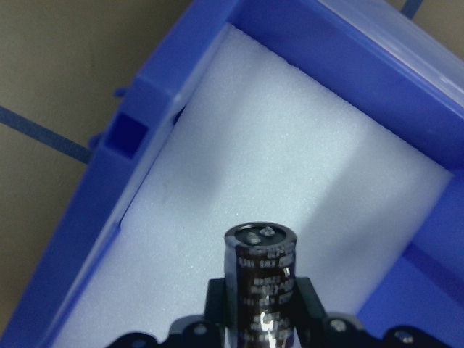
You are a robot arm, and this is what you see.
- range to the capacitor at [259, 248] from gripper tips (inches): 1.8
